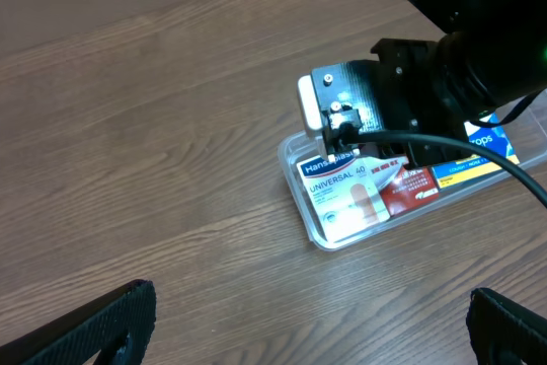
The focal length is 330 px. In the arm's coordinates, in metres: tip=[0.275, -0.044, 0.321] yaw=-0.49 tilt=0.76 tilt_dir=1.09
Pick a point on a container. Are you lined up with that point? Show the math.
Container: at (544, 132)
Going straight down, the gripper lands at: (310, 290)
Offset right in the picture ≈ 0.280 m
Offset up in the picture ≈ 0.185 m
Picture right, in the arm's axes = (cos(yaw), sin(yaw)) = (cos(-0.49), sin(-0.49)) = (0.882, -0.471)
Picture up, in the arm's axes = (-sin(yaw), cos(yaw)) = (0.471, 0.882)
Move = offset right · picture right + offset up · picture up = 0.280 · (0.882, -0.471) + 0.185 · (0.471, 0.882) = (0.334, 0.031) m
Goal = tip + move = (0.275, -0.044) + (0.334, 0.031) = (0.609, -0.013) m
Length of the move = √(0.334² + 0.031²) = 0.335 m
Lined up (within 0.02 m)? 0.335 ≥ 0.02, so no
